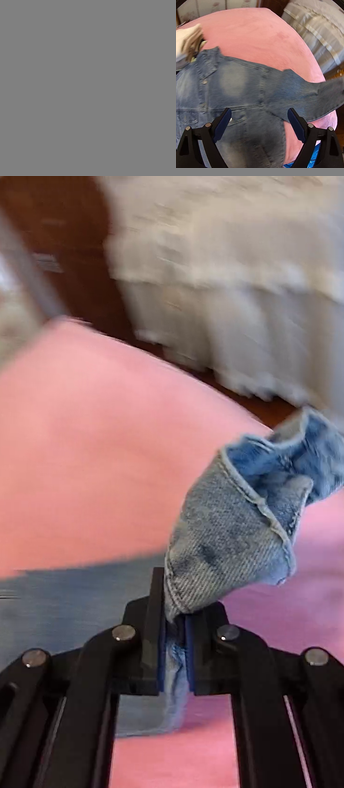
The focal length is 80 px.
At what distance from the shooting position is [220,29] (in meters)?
0.456

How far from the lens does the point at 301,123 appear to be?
72mm

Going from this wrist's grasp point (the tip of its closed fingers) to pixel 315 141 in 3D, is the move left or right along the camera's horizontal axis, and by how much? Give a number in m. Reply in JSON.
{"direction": "right", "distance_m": 0.052}

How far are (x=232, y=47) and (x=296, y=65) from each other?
0.341m

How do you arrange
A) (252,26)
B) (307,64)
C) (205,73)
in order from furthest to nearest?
1. (252,26)
2. (307,64)
3. (205,73)

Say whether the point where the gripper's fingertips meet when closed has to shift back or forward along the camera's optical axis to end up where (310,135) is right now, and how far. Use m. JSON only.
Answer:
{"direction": "back", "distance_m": 0.076}

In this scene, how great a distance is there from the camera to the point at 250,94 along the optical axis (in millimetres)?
280

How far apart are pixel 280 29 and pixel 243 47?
379 mm

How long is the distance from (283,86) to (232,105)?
191mm

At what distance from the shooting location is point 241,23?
0.519m

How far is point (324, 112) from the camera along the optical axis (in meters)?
0.285

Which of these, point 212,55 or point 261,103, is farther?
point 212,55

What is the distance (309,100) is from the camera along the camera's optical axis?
1.007ft

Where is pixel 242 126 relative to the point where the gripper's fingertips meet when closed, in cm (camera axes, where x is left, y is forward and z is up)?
(5.5, 10.0, -9.7)

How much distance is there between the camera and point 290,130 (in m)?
0.252

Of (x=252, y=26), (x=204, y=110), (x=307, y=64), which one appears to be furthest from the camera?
(x=252, y=26)

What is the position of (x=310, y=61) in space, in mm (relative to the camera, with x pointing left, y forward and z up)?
(-316, 420, 146)

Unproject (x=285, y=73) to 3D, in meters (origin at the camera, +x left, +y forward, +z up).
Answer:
(-0.095, 0.293, 0.040)

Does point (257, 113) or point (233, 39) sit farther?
point (233, 39)

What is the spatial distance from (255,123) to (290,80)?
200mm

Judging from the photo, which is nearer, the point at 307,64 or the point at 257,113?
the point at 257,113

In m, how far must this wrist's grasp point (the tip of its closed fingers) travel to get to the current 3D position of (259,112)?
0.137

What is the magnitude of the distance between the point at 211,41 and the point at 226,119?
51.6 cm

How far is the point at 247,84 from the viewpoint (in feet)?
0.968

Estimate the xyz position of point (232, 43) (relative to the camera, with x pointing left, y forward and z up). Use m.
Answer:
(0.151, 0.386, 0.227)

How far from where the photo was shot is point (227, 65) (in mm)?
316

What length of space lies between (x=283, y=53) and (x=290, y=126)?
35.3cm
